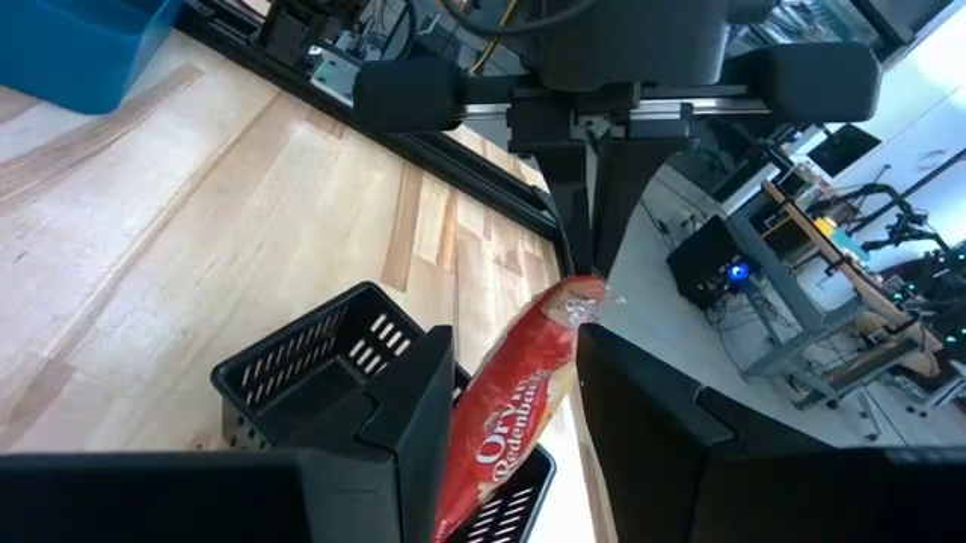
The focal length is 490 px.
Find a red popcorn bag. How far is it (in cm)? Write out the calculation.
Location: (524, 377)
Edges: (472, 382), (544, 427)
Size in pixels = √((544 - 472)² + (427 - 382)²) = 85 px
Physical size ≈ 3.3 cm
Depth = focal length · physical size / size in pixels = 490 · 3.3 / 85 = 19.0 cm
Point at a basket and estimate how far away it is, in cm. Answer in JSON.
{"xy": [317, 359], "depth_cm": 28.9}
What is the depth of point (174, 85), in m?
0.40
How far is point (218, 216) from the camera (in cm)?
32.9
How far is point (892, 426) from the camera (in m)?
3.37
